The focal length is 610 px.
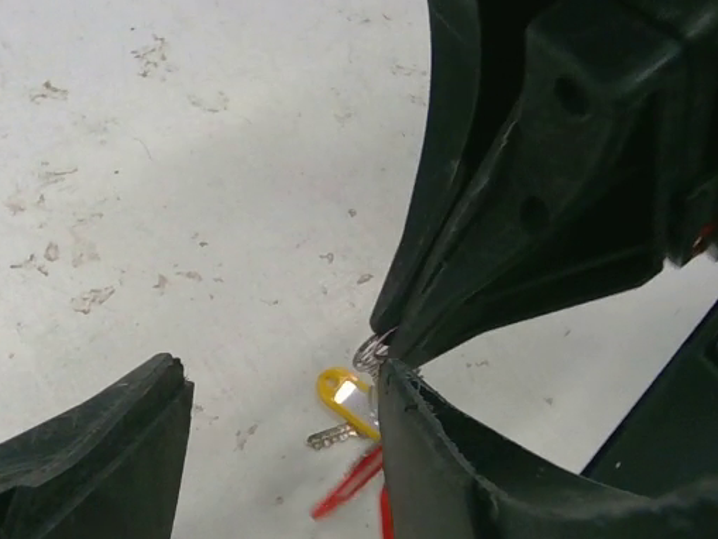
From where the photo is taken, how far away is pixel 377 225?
0.37 meters

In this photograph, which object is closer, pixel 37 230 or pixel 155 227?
pixel 37 230

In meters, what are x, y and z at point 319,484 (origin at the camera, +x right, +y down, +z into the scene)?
(-0.019, 0.101, 0.283)

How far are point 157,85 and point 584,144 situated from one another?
315mm

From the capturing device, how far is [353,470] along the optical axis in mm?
291

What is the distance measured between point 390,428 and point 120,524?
5.4 cm

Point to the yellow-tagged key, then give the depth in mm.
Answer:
[343,387], 308 mm

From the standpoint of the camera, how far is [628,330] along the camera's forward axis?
0.40 m

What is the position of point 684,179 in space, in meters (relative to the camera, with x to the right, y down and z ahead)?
(0.066, -0.018, 0.132)

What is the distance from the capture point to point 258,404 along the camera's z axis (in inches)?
11.46

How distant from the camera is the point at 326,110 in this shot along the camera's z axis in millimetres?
405

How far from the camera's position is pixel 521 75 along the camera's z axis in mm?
130

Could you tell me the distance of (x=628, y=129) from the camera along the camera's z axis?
0.350 feet

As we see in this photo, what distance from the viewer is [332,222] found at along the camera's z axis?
361 millimetres

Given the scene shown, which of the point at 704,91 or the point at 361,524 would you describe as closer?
the point at 704,91

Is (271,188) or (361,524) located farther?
(271,188)

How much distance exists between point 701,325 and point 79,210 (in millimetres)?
405

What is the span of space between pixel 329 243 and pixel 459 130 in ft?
0.70
